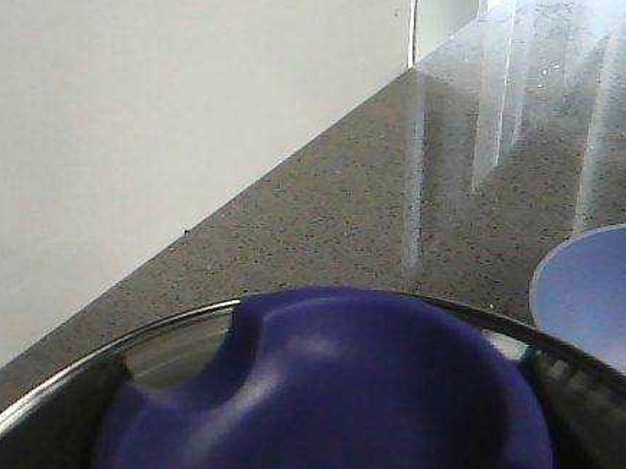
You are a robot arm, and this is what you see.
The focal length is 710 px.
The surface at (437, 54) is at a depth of 78.7 cm.
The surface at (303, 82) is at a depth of 58.1 cm.
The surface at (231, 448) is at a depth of 9.2 cm.
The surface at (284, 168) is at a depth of 56.8 cm.
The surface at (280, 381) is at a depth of 9.8 cm.
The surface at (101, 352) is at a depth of 17.5 cm.
